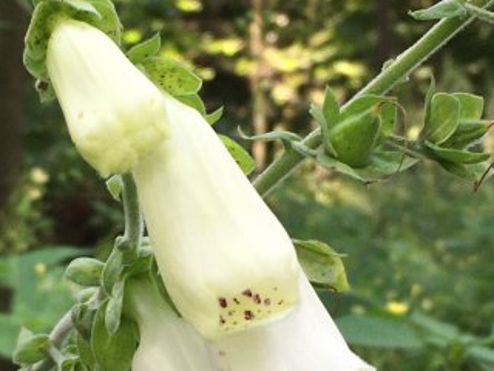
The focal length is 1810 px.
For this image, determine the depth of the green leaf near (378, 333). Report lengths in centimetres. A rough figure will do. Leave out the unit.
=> 88
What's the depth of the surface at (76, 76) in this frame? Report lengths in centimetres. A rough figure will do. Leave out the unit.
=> 48
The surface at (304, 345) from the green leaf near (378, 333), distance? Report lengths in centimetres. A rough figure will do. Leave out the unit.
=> 39
